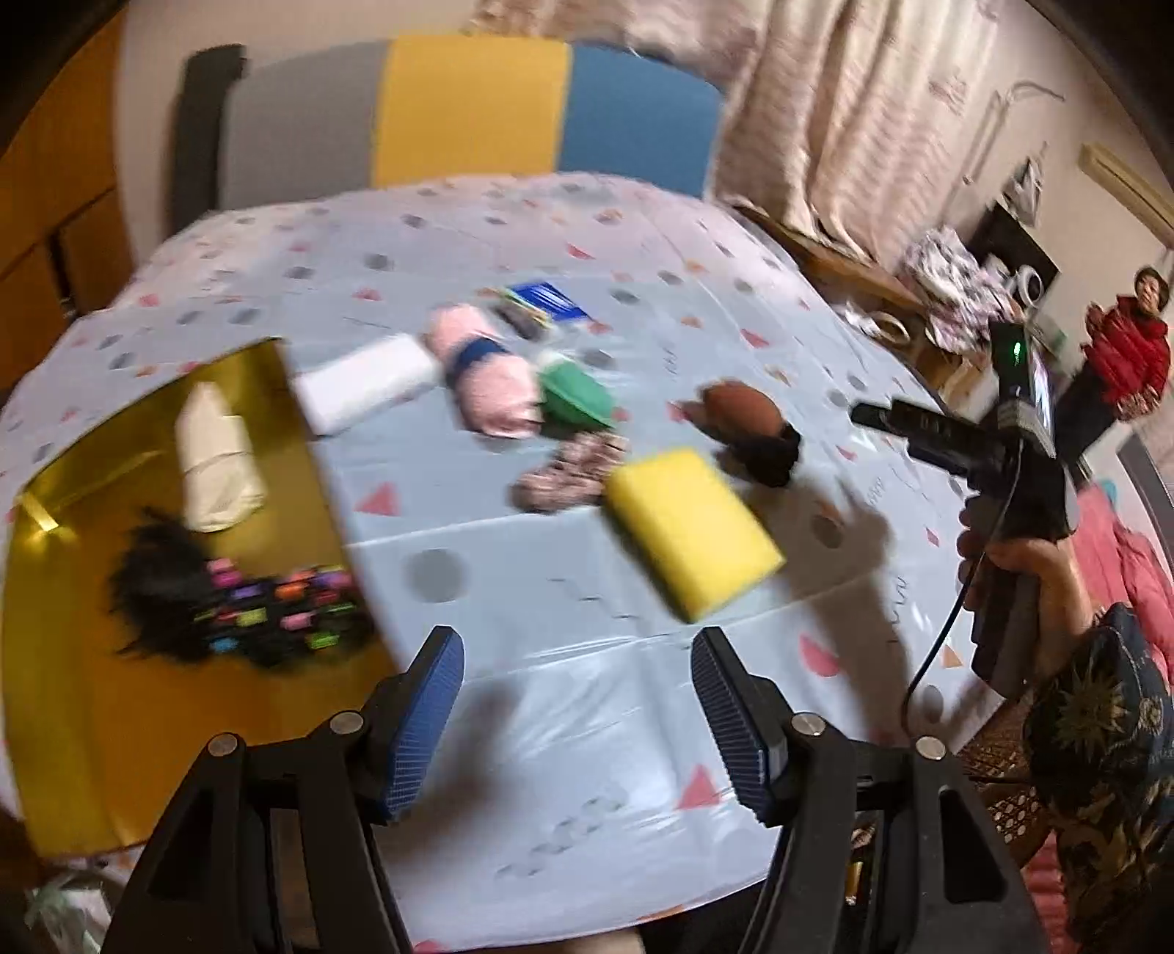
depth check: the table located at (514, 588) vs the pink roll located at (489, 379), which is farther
pink roll
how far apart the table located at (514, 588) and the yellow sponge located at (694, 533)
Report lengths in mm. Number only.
105
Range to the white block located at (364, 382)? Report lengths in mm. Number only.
277
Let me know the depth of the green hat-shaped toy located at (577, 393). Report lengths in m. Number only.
0.288
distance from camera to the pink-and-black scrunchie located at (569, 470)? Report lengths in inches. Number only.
10.8
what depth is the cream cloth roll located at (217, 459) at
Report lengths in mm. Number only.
207
